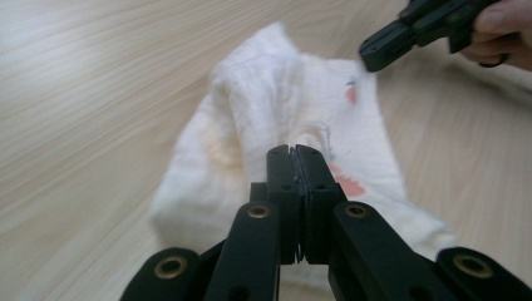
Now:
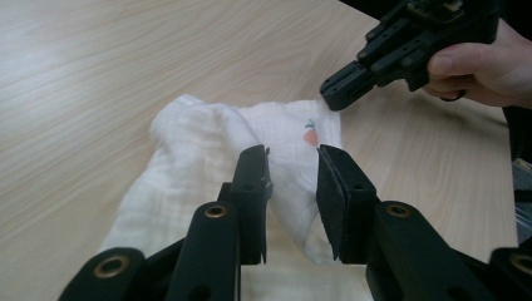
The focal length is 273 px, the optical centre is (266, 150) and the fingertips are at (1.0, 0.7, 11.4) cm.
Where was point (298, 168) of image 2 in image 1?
[340, 124]
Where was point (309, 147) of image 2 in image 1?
[349, 105]
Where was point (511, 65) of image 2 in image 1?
out of view
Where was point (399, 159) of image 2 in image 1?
[433, 122]
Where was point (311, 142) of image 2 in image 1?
[351, 100]
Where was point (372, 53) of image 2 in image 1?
[414, 11]
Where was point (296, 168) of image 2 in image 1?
[338, 124]
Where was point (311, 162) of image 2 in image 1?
[351, 120]
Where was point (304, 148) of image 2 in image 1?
[345, 105]
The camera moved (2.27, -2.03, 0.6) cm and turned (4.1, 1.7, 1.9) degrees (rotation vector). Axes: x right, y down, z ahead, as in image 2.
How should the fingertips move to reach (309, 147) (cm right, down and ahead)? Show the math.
In image 1: (349, 105)
Lens distortion: small
With the camera's turn undone = (349, 105) rotated by (-4.1, -1.7, -1.9) degrees = (338, 123)
Shift in x = 338 - 309 = 29 px
Pixels from centre = 338 - 266 = 72 px
Depth = (focal length * move right - pixels from centre * move ahead) / shift = (273 * 2.27 - 72 * 0.6) / 29 = (619.71 - 43.2) / 29 = 576.51 / 29 = 19.9 cm
Right of the camera = (x - centre x) * depth / focal length = (309 - 266) * 19.9 / 273 = 3.1 cm
Down from the camera = (y - centre y) * depth / focal length = (147 - 150) * 19.9 / 273 = -0.2 cm
From the fingertips = (right, down, depth) - fingertips = (3.1, -0.2, 19.9) - (1.0, 0.7, 11.4) = (2.1, -0.9, 8.5) cm
If I closed now, would that point be between the fingertips? no
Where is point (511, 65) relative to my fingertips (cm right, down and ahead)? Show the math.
In image 1: out of view, so can't triangulate
Depth ≈ 20.5 cm
Right of the camera ≈ 18.6 cm
Down from the camera ≈ -6.4 cm
From the fingertips = (right, down, depth) - fingertips = (18.6, -6.4, 20.5) - (1.0, 0.7, 11.4) = (17.6, -7.1, 9.1) cm
If I closed now, would that point be between the fingertips? no
